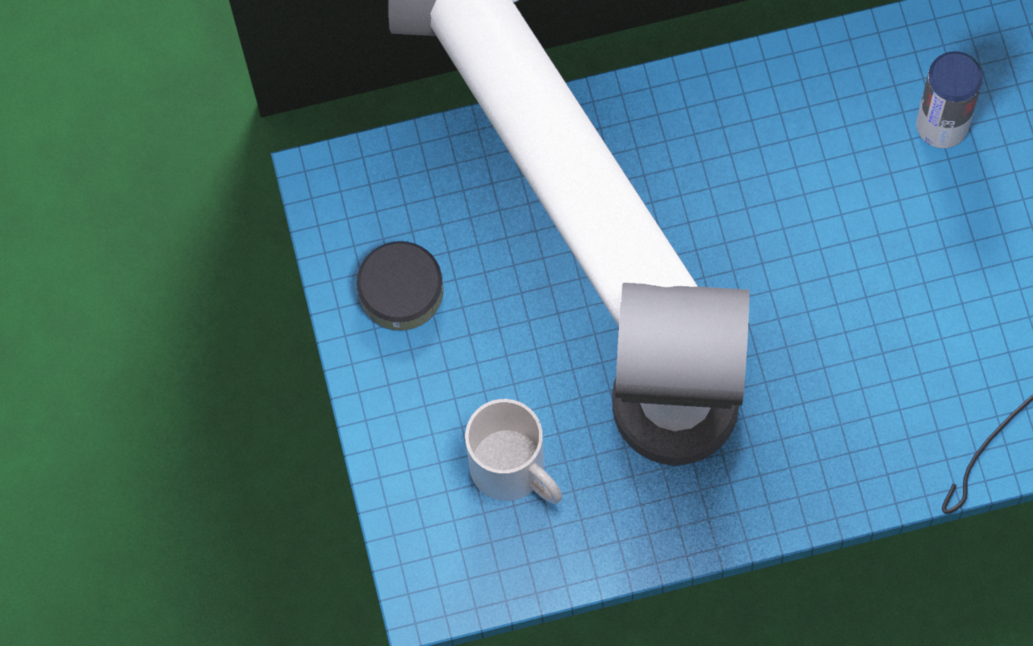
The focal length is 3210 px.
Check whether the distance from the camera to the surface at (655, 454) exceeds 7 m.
nope

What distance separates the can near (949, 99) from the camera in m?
about 3.12 m

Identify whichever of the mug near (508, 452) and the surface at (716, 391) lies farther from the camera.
the mug near (508, 452)

